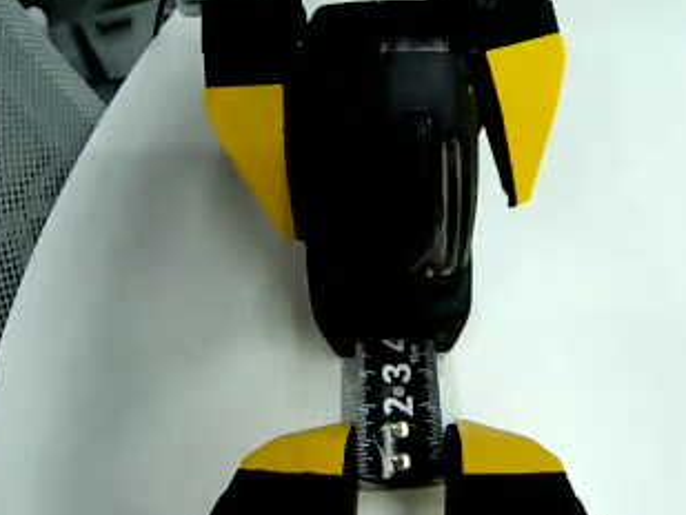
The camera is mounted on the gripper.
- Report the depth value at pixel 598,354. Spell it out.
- Fourteen centimetres
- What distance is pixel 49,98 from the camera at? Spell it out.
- Twenty-three centimetres
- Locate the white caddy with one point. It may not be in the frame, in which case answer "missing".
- missing
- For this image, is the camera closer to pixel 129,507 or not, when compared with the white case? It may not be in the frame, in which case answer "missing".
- missing
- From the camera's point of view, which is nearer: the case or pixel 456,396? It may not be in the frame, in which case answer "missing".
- The case
